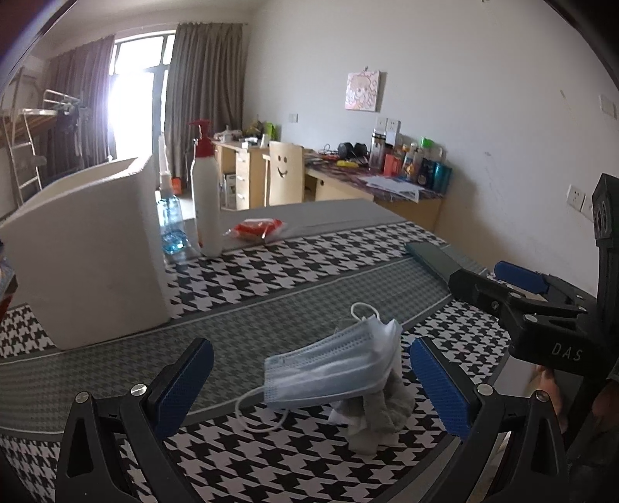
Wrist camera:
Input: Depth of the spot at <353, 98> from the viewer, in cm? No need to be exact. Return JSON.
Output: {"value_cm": 131}
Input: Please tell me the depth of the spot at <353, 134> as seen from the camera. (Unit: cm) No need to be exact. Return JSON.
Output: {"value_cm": 144}
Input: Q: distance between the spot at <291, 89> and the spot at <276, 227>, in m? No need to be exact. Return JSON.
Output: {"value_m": 2.24}
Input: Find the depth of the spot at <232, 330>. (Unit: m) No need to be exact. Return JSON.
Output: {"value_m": 0.23}
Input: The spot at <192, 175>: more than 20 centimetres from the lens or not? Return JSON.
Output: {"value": true}
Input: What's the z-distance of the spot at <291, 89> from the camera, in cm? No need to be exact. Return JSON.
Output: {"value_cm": 185}
